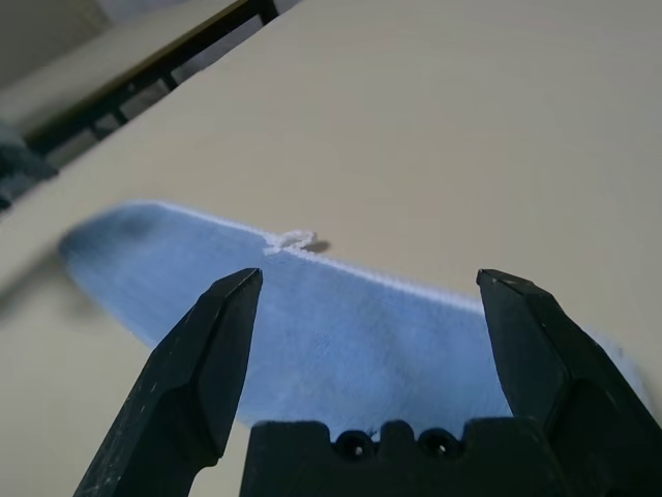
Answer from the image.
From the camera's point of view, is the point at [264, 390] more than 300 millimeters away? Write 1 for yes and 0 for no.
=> 0
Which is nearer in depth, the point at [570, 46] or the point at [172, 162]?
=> point at [570, 46]
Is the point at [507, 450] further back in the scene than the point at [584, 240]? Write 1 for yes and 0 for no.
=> 0
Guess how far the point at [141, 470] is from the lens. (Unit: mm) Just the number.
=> 69
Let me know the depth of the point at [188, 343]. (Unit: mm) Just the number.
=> 89
